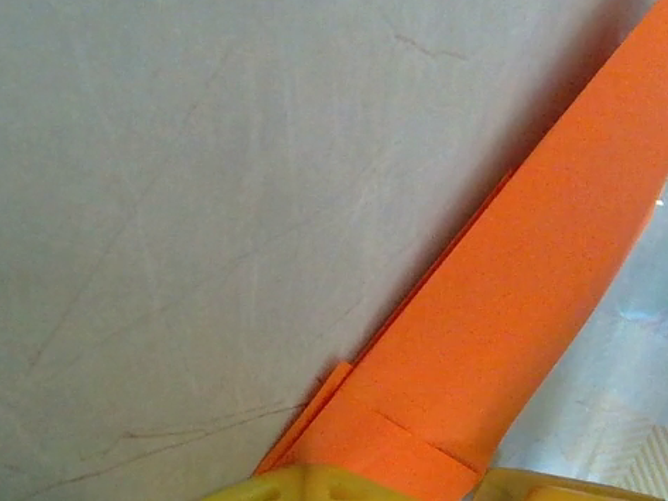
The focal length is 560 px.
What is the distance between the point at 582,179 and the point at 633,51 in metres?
0.024

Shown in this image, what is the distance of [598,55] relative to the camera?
4.47 inches

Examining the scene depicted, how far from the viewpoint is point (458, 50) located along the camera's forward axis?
79mm

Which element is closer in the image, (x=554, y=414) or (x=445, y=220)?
(x=445, y=220)

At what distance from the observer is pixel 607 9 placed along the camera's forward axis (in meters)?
0.108

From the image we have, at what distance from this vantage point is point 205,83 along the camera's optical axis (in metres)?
0.052

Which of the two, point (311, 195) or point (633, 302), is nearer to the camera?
point (311, 195)

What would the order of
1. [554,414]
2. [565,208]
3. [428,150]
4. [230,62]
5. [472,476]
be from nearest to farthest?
[230,62]
[428,150]
[565,208]
[472,476]
[554,414]

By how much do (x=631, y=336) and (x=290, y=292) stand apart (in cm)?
24.5

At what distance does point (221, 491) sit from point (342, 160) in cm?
4.9

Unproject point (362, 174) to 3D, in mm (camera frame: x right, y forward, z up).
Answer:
(4, 74, 10)

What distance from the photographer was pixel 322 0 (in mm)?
59

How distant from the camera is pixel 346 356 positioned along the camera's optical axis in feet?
0.290

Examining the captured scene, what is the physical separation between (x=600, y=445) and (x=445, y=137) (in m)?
0.327

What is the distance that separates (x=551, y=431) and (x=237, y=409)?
0.187 m

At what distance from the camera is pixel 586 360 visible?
0.216 meters

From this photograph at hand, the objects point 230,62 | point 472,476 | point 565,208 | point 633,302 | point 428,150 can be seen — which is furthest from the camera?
point 633,302

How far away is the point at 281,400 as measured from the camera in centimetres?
8.0

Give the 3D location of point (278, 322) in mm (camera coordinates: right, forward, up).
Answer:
(-7, 73, -10)

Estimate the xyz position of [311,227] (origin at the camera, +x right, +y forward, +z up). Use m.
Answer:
(-0.003, 0.070, 0.003)

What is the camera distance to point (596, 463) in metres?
0.366

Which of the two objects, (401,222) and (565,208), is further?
(565,208)
